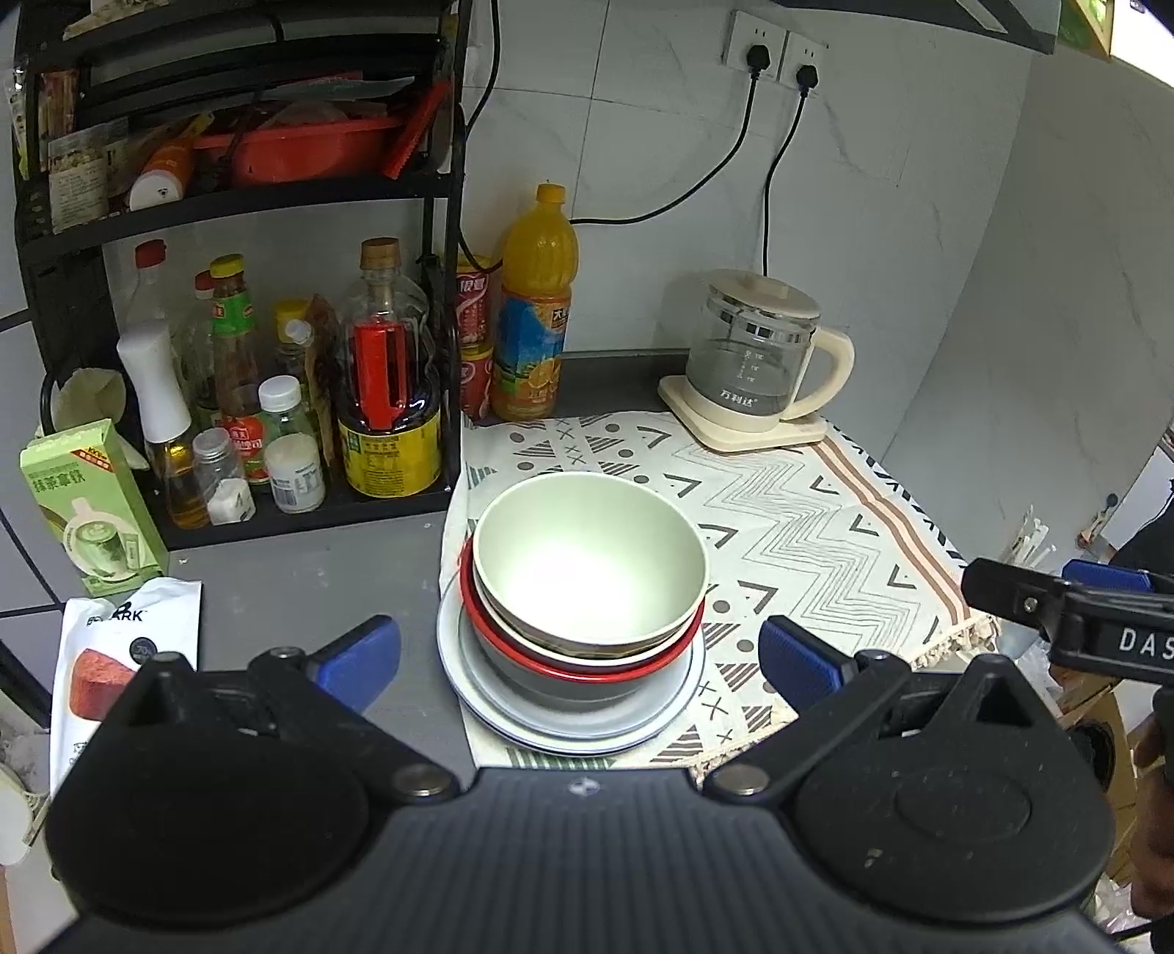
How wide is the orange juice bottle where the fingers would close on it? No need to be exact.
approx. 72mm
Estimate how far from the lens the orange juice bottle is. No need to be exact.
approx. 521mm
Compare the patterned cloth with the green carton: which one is closer to the camera?
the green carton
